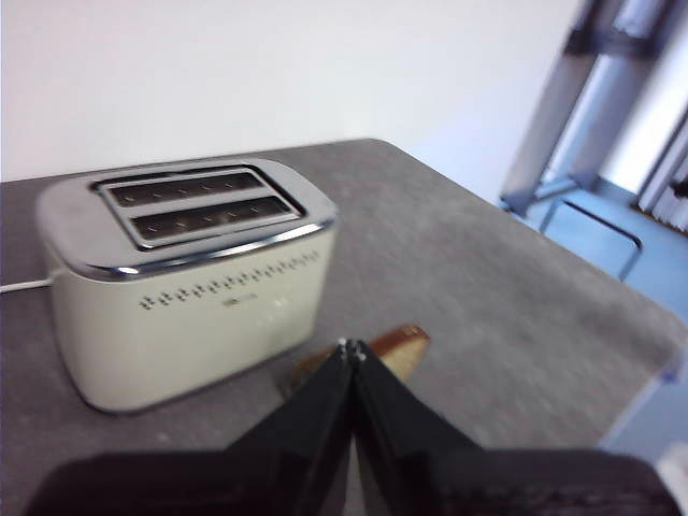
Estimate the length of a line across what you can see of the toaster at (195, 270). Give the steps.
Real span ~ 21.9 cm
Edges: (177, 163), (215, 380)
Apparent span = sqrt((215 - 177)**2 + (380 - 163)**2) = 220 px
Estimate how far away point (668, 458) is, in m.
0.550
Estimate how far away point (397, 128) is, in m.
1.277
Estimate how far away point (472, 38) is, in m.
1.278
